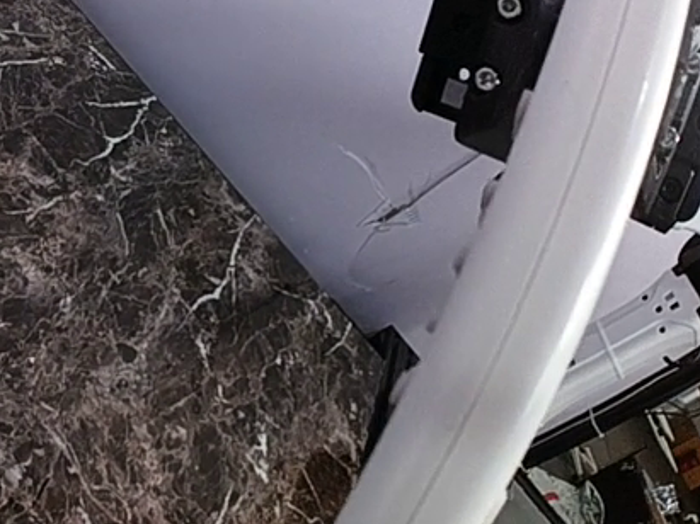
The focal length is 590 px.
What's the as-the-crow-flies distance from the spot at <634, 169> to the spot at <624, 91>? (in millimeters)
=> Approx. 9 millimeters.
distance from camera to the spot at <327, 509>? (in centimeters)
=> Approx. 47.1 centimeters.
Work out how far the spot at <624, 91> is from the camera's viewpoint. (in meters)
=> Approx. 0.064 meters.
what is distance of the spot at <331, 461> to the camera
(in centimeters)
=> Approx. 51.2 centimeters.
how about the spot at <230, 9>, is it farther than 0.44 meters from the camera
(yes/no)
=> Yes.
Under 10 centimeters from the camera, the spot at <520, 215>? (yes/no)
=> Yes.
